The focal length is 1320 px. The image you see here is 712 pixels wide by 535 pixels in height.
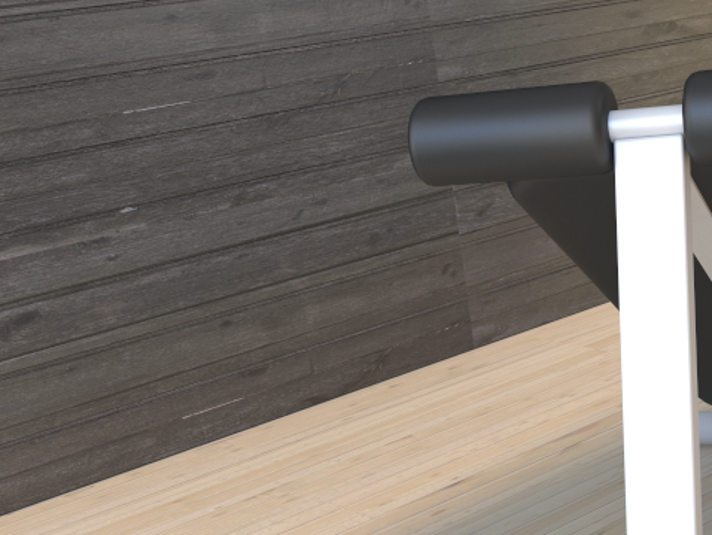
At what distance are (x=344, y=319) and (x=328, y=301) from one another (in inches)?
2.4

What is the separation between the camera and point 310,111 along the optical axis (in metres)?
2.85

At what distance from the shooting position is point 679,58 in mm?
3484

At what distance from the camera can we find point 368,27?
291 centimetres

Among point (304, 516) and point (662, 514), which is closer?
point (662, 514)

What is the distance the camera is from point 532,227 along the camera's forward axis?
127 inches

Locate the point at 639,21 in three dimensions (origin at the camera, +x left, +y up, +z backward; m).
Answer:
(-0.73, 0.64, -3.38)

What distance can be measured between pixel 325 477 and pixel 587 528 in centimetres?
59

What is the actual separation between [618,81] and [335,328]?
104cm

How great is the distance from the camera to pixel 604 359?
2.91m

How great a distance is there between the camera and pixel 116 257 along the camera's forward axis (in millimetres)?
2621

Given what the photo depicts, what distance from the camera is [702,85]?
1.09 m

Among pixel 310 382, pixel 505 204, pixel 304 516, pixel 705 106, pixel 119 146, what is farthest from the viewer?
pixel 505 204

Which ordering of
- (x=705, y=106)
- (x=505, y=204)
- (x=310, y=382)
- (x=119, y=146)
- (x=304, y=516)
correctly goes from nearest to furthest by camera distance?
(x=705, y=106)
(x=304, y=516)
(x=119, y=146)
(x=310, y=382)
(x=505, y=204)

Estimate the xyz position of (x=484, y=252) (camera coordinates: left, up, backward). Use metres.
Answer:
(-0.31, 0.04, -3.15)

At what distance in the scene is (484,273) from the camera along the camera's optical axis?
10.3ft

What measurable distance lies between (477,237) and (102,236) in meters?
0.93

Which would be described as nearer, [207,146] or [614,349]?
[207,146]

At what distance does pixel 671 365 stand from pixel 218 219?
172 cm

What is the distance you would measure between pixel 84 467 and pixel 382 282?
0.77 meters

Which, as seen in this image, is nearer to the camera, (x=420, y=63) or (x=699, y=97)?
(x=699, y=97)

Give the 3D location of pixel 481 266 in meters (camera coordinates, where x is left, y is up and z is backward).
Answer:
(-0.30, 0.00, -3.15)

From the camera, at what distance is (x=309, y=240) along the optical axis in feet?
9.40
